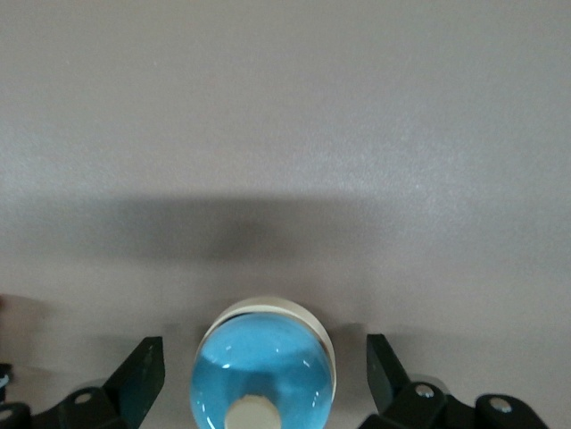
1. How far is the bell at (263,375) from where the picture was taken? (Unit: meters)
approx. 0.13 m
